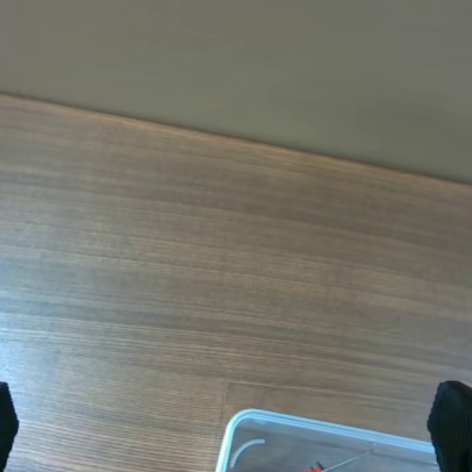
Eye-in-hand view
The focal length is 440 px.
Prompt: To aim straight at the container located at <278, 453>, how far up or down in the tool frame should the gripper travel?
a) up 10.9 in b) down 10.9 in
Response: b

Prompt: How far must the end effector move forward until its tips are level with the container located at <278, 453>?
a) 17.9 in b) 8.2 in c) 3.8 in d) 1.7 in
Response: b

Prompt: Estimate the left/right move needed to align the gripper with the container located at <278, 453>.
a) right 1.9 in b) left 1.9 in
Response: a

